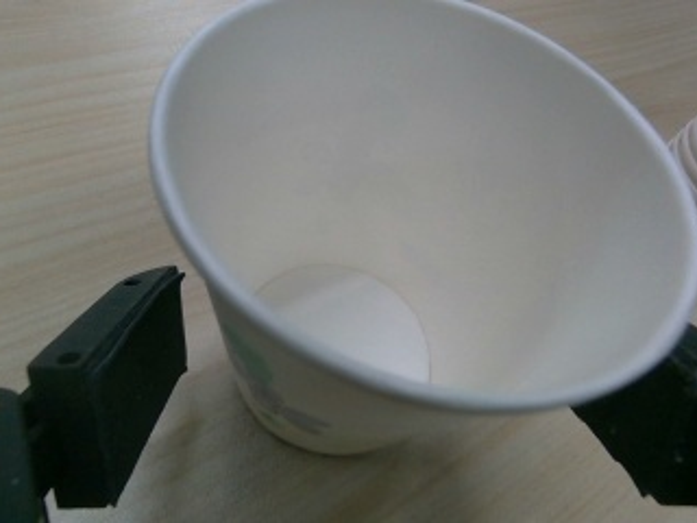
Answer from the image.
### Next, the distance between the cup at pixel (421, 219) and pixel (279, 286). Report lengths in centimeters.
4.6cm

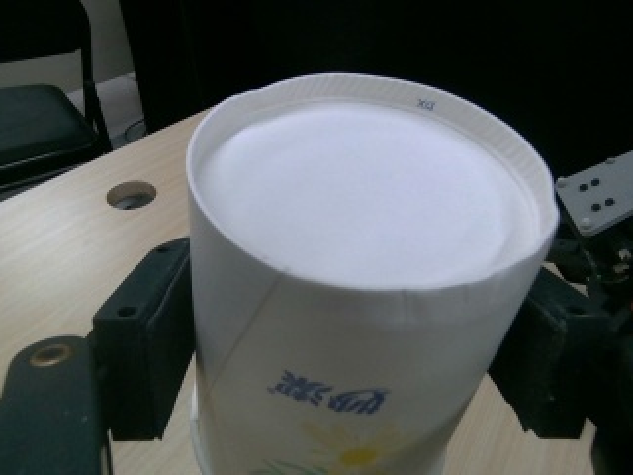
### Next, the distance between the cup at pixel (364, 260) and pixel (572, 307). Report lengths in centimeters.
4.0cm

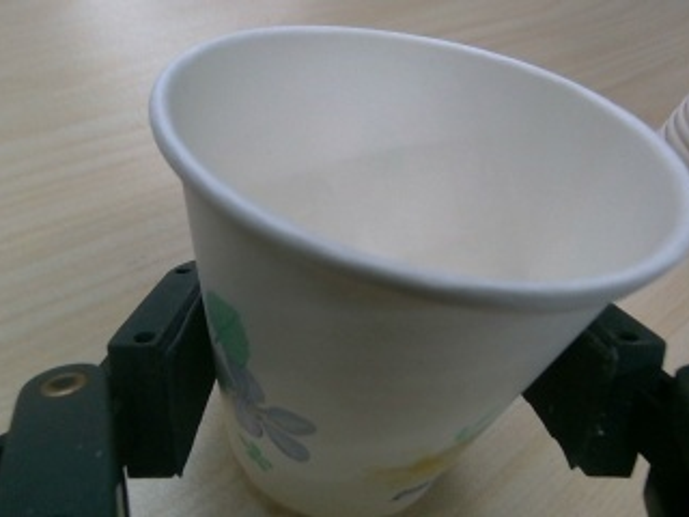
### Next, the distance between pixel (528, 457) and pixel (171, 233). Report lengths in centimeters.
12.6cm

